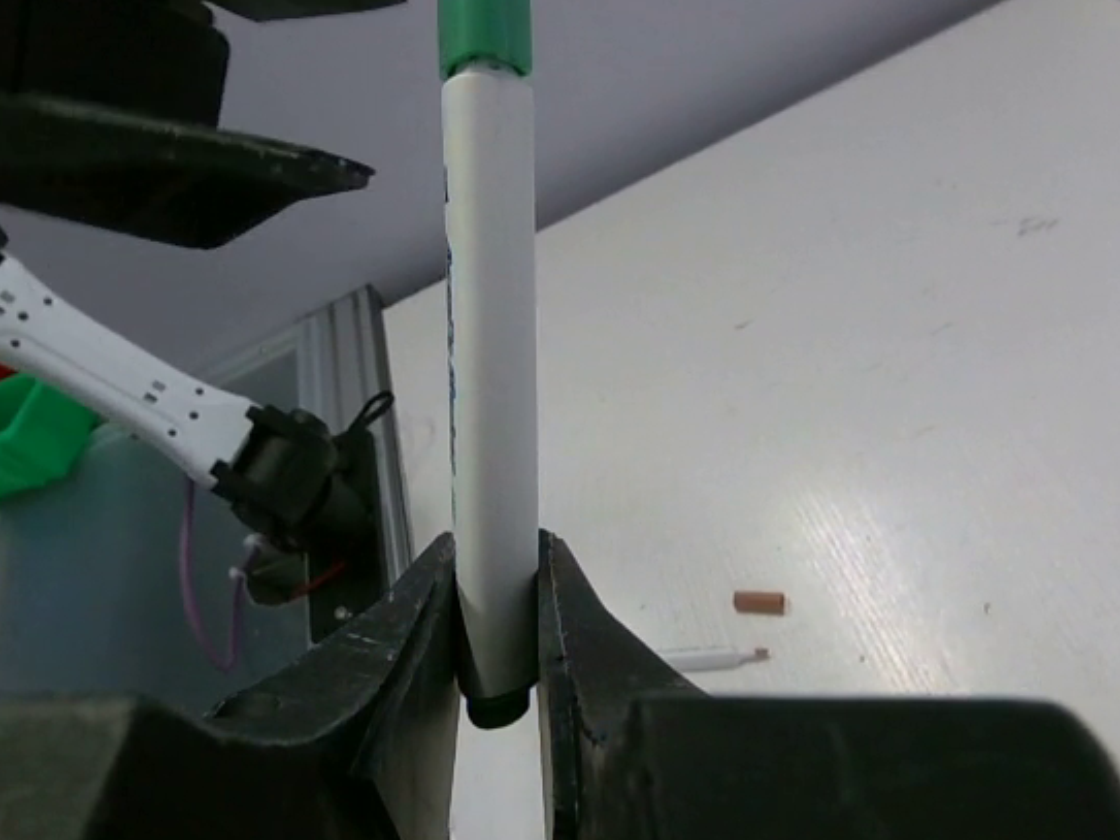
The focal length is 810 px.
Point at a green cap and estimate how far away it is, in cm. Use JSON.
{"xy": [498, 13], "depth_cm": 10.1}
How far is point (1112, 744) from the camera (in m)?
0.41
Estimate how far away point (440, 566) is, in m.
0.13
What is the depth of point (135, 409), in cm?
54.0
